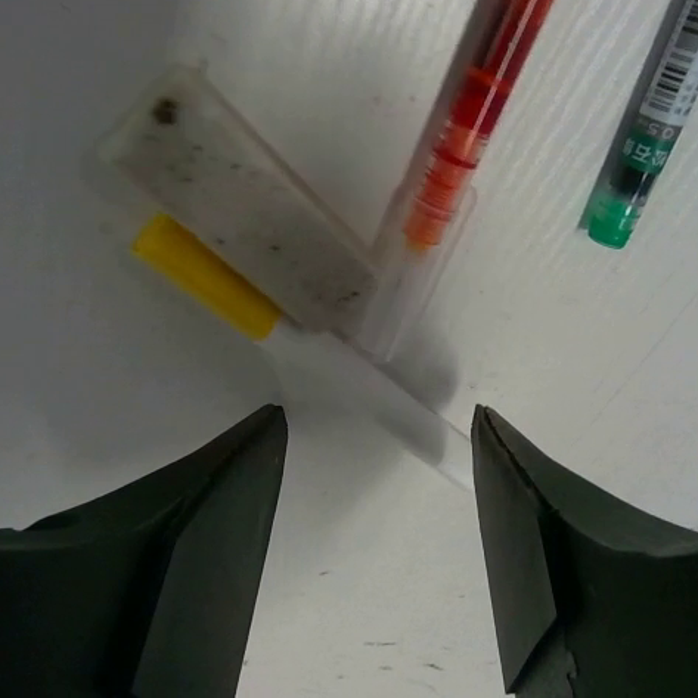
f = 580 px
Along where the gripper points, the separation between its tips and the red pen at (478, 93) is 0.9 in.
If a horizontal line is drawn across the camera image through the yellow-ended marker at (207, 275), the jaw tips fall below it.
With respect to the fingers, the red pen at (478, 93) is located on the right.
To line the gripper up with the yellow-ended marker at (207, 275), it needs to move 1.3 in to the left.
